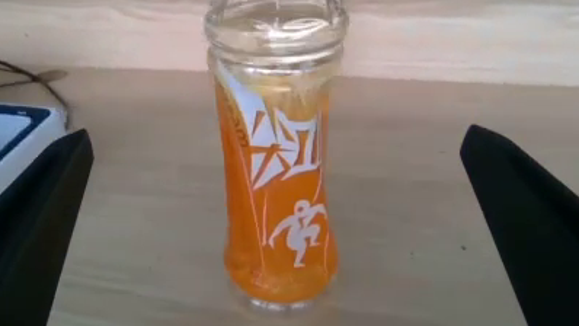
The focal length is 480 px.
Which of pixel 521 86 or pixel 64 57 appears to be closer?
pixel 521 86

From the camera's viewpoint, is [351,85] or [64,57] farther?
[64,57]

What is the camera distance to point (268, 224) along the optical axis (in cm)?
22.8

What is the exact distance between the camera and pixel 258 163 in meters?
0.214

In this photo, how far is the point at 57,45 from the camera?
0.637 metres

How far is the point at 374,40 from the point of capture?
53.9 centimetres

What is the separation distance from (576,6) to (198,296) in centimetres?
45.5

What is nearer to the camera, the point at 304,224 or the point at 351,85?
the point at 304,224

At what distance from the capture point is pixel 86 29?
617 mm

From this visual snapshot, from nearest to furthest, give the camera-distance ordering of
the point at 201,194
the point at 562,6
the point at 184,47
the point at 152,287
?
the point at 152,287
the point at 201,194
the point at 562,6
the point at 184,47

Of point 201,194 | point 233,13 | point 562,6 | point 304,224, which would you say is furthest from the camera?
point 562,6

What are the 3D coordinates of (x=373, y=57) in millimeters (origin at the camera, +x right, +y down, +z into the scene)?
(93, -120, 550)

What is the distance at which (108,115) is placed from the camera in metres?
0.511

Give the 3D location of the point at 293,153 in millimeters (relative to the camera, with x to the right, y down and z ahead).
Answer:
(1, -4, 210)

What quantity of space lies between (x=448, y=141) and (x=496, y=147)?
1.125 ft

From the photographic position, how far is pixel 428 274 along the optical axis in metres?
0.304

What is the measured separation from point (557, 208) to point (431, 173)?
1.020 ft

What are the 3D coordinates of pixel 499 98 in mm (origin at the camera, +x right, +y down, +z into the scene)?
(217, -68, 516)

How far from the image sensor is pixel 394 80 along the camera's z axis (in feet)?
1.828

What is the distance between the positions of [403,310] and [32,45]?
24.39 inches

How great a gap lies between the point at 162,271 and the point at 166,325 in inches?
1.75

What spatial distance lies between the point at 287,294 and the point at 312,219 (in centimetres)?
4.6

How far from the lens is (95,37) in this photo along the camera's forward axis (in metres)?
0.620
